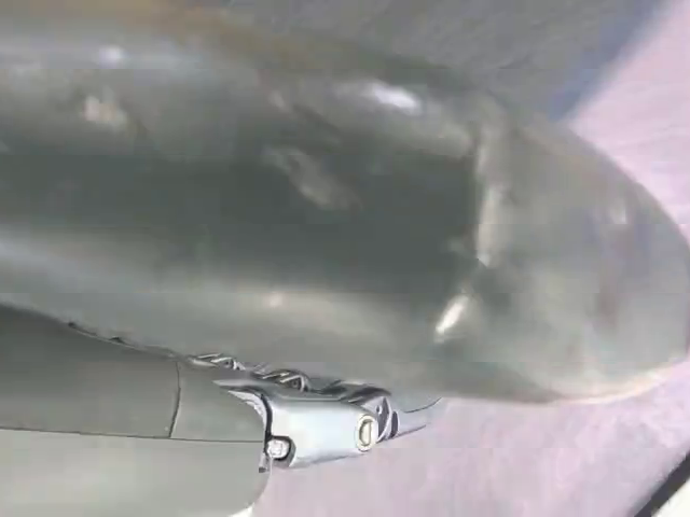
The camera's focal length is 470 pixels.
<question>How far back from the lens is point column 678, row 28? Give it in feet. Digits only.</question>
<answer>4.2</answer>
<question>is point column 686, row 55 closer than 1.8 feet to the camera
(Y/N)</question>
<answer>N.</answer>
<question>Estimate the real-world distance between point column 580, row 37 and point column 678, row 28. Give it in feet. Digits only.</question>
<answer>1.1</answer>
